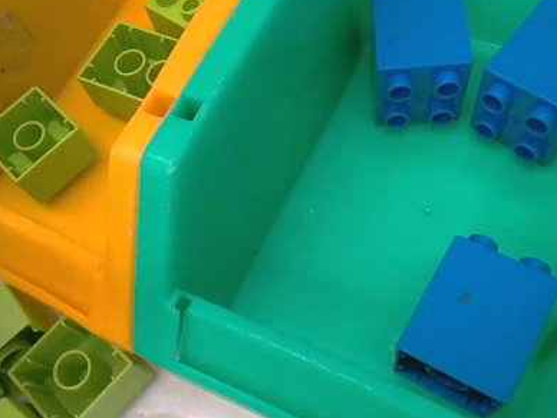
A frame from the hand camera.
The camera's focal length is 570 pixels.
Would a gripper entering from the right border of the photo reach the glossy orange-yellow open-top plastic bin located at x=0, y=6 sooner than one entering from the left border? no
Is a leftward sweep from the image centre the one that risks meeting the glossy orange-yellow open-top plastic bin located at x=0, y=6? yes
